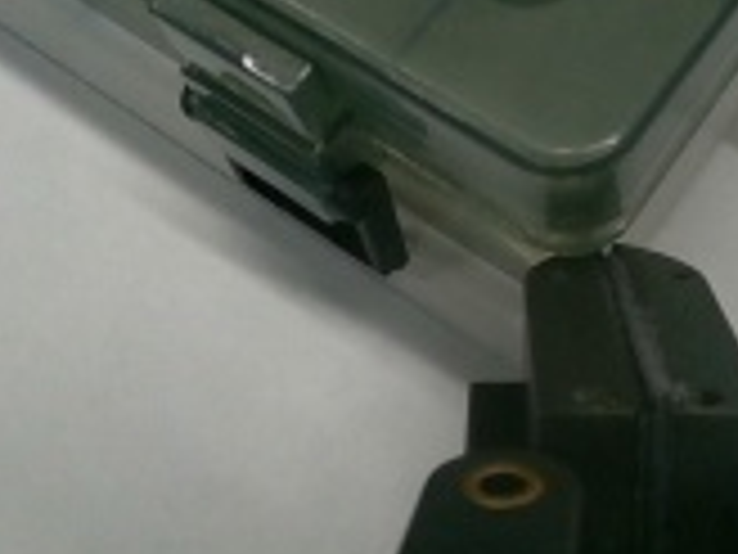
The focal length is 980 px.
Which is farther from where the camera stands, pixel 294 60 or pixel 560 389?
pixel 294 60

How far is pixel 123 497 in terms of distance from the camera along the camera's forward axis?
136 mm

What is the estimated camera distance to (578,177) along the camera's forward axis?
0.282ft

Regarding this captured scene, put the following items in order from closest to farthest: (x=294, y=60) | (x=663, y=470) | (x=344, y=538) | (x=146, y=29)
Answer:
(x=663, y=470)
(x=294, y=60)
(x=344, y=538)
(x=146, y=29)

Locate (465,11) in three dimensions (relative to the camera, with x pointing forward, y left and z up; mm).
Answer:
(94, -10, 25)

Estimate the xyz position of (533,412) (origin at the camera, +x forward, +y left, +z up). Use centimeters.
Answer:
(7.8, -1.3, -1.1)

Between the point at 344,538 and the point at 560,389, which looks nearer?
the point at 560,389

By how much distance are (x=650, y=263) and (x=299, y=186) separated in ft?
0.136

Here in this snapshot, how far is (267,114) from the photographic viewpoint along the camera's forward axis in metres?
0.113

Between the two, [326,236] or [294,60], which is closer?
[294,60]

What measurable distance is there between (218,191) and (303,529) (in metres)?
0.051

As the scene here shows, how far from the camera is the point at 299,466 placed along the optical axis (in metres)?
0.131

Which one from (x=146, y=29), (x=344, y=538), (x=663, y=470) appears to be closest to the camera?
(x=663, y=470)

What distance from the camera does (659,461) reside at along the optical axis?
0.074 m

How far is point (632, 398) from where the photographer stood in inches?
3.02

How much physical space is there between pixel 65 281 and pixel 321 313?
3.9cm

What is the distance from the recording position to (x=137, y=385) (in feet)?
0.463

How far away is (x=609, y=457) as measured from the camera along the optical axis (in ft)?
0.246

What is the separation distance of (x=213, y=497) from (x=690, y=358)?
7.3cm

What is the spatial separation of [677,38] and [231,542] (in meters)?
0.084

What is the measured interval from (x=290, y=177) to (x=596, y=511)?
5.7 cm

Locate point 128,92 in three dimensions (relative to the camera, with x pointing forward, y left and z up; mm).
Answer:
(159, 36, 29)

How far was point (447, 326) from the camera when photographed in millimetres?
133
